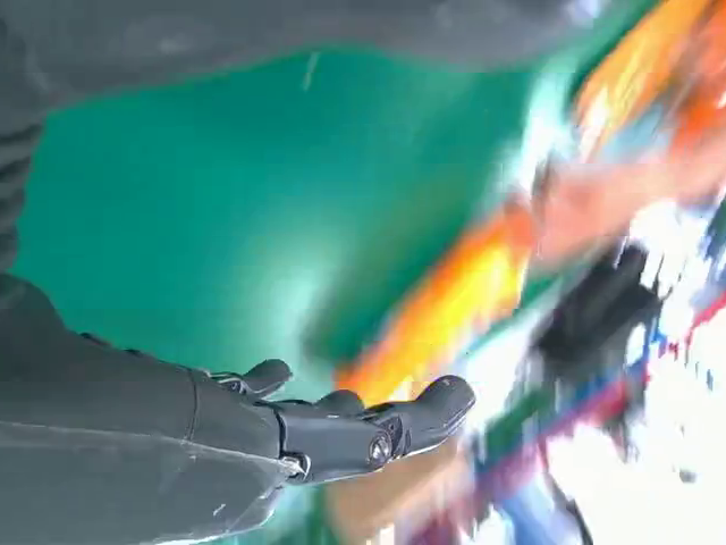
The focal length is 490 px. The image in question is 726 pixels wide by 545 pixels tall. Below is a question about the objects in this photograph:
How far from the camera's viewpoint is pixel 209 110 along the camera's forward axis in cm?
23.9

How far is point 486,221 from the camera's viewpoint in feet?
1.612

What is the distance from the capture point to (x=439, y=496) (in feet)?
2.712

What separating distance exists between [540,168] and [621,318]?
1.584 feet

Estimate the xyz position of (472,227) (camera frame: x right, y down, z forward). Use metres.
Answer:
(0.108, -0.044, 0.492)

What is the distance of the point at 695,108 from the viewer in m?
0.507

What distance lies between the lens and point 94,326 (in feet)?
0.967

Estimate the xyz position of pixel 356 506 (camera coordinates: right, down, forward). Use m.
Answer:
(-0.011, 0.387, 0.803)

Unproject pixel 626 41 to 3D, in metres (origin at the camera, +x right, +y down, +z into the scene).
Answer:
(0.213, -0.187, 0.401)

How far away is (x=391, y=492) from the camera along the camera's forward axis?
79.5cm

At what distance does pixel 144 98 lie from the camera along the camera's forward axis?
0.706 feet

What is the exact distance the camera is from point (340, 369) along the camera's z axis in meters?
0.551

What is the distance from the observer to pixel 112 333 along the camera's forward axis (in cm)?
30.8
